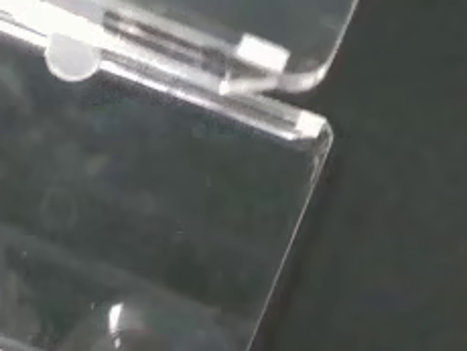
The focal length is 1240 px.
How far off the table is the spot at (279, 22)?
Roughly 6.9 in.
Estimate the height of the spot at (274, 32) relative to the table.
Roughly 6.9 in.
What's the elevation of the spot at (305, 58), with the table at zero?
Roughly 6.9 in.
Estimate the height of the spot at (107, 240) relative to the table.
Roughly 0.0 in.
